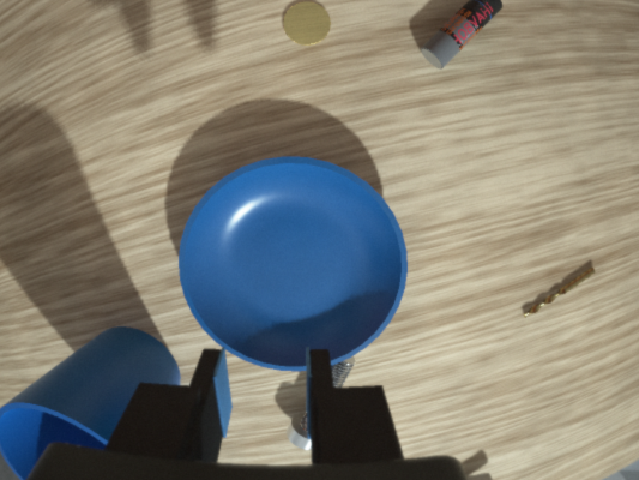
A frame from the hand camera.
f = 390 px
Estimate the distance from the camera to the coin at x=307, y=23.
Roughly 6.5 inches.
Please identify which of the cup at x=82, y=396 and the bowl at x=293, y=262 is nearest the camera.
Going with the cup.
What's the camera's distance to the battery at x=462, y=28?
6.2 inches, roughly.
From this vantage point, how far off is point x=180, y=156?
About 7.3 inches from the camera.
